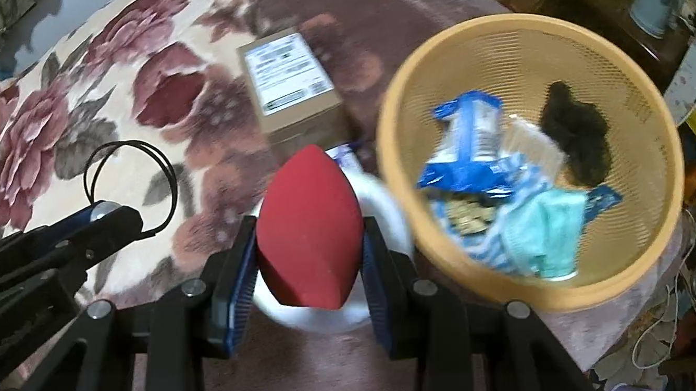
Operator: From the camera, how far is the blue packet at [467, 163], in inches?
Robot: The camera is 9 in from the blue packet at [467, 163].
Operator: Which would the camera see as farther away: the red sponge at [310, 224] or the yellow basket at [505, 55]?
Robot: Probably the yellow basket.
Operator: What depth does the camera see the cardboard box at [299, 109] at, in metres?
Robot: Depth: 0.32 m.
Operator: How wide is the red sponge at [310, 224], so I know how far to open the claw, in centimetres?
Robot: About 4 cm.
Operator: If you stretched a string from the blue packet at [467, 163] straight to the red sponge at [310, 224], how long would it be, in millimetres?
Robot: Close to 169 mm.
